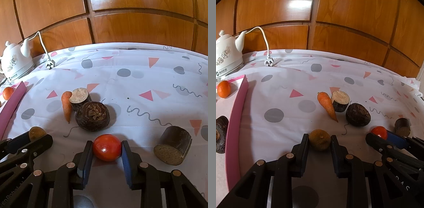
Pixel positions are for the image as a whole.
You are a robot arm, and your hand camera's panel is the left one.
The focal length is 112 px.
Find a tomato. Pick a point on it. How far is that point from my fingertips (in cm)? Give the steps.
Where the fingertips would meet: pixel (107, 144), depth ≈ 12.9 cm
Tomato: pixel (107, 147), depth ≈ 10.5 cm
Forward = object depth - fingertip depth = 10.5 - 12.9 = -2.4 cm
Right of the fingertips ≈ -0.1 cm
Down from the fingertips ≈ -0.4 cm
Straight-line distance = √(forward² + right² + down²) = √((-2.4)² + (-0.1)² + (-0.4)²) = 2.4 cm
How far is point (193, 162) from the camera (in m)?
0.091
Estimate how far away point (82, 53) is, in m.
0.352
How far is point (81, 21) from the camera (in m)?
0.297
